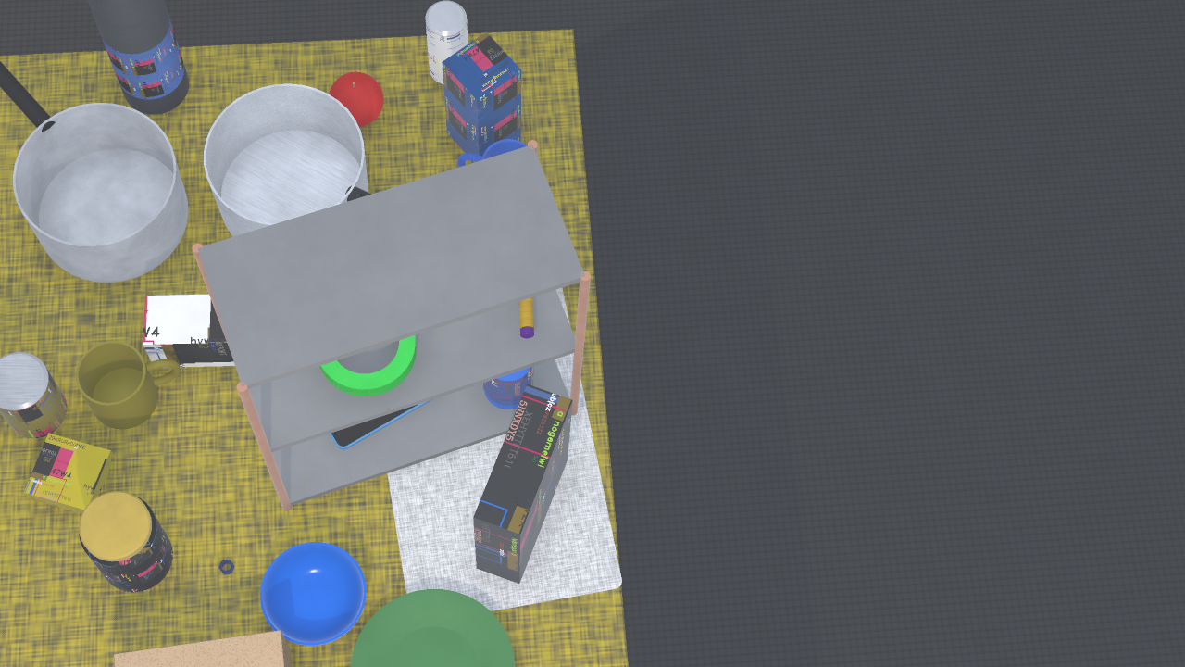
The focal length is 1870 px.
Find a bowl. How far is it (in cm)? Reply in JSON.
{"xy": [313, 593], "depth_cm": 224.7}
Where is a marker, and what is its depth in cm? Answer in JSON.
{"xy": [527, 318], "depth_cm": 214.9}
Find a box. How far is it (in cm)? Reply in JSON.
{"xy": [522, 484], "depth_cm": 208.8}
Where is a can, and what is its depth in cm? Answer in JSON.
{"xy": [30, 396], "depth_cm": 221.6}
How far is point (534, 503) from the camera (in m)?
2.104
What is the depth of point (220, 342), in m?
2.284
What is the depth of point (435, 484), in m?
2.308
